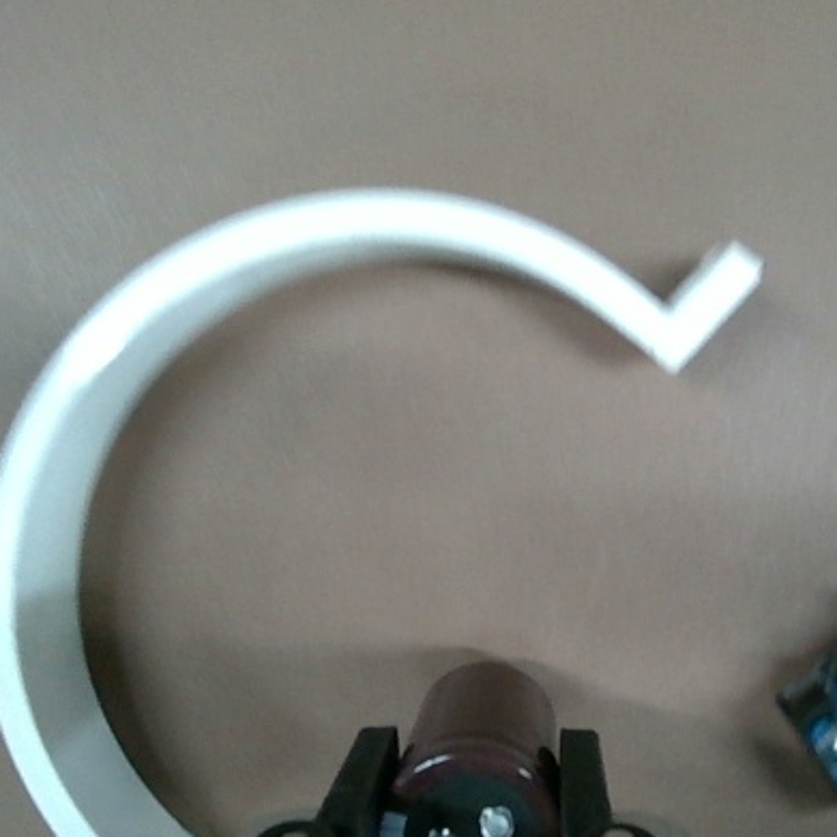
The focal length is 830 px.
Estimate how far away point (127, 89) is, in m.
0.170
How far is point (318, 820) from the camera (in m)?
0.127
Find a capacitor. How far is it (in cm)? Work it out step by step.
Location: (471, 812)
Edges: (391, 790), (556, 790)
Span in the image = 556 - 391 = 165 px
True span ≈ 2.7 cm
Depth = focal length * true span / span in the image = 830 * 2.7 / 165 = 13.6 cm
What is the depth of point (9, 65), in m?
0.170
